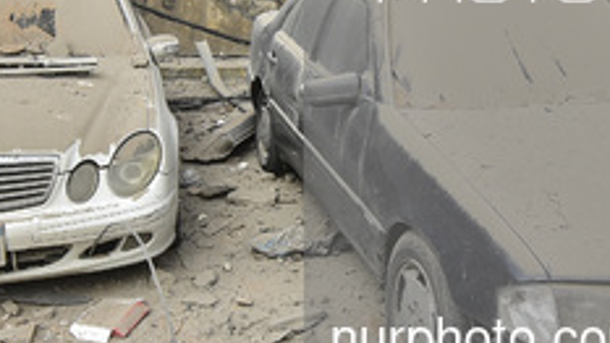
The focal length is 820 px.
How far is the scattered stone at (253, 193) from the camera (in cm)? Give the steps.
Opposite edges: (227, 200), (280, 193)
Physical span: about 34.0 cm
Span in pixels = sqrt((280 - 227)^2 + (200 - 193)^2) = 53 px
Distance from the camera = focal length * physical span / span in pixels = 820 * 34.0 / 53 = 526.0 cm
